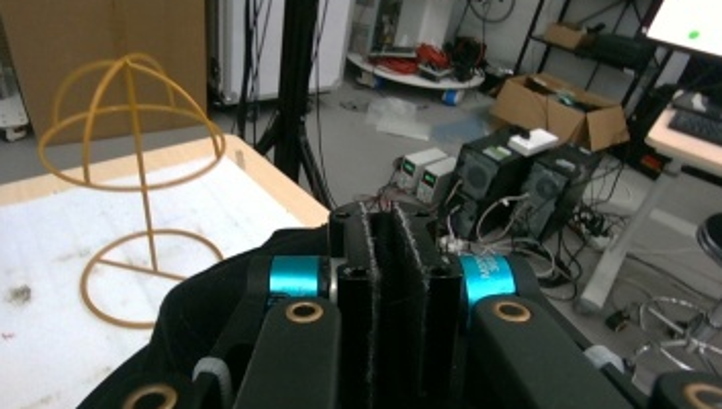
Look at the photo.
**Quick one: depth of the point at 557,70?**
3.17 m.

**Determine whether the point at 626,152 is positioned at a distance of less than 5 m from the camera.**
Yes.

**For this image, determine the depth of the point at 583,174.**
1.70 m.

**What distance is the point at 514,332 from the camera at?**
0.07 m.

